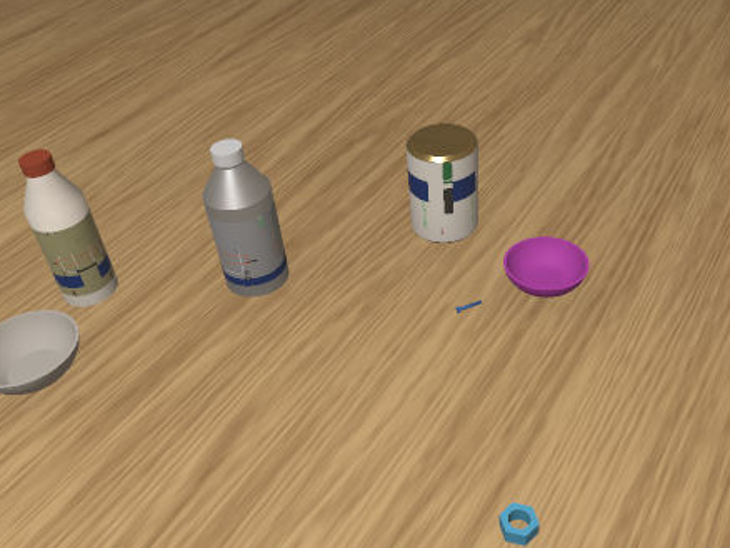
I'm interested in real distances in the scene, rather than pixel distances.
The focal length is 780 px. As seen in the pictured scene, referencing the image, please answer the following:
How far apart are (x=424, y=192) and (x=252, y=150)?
32.3 centimetres

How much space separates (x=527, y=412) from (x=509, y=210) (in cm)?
29.5

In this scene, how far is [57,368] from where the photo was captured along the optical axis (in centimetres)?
71.4

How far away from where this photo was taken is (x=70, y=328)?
0.77m

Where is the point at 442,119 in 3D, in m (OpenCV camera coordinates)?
(0.105, -0.209, 1.062)

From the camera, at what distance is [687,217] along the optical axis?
0.85 m

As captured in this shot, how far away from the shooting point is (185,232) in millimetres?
917

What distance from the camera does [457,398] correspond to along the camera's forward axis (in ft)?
2.24

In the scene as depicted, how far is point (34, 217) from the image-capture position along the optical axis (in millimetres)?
759

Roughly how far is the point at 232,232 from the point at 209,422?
186 mm

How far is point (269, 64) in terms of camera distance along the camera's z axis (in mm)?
1248

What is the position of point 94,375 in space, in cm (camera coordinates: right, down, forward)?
(-25.9, 9.7, 74.9)

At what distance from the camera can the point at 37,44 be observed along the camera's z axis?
140.2 cm
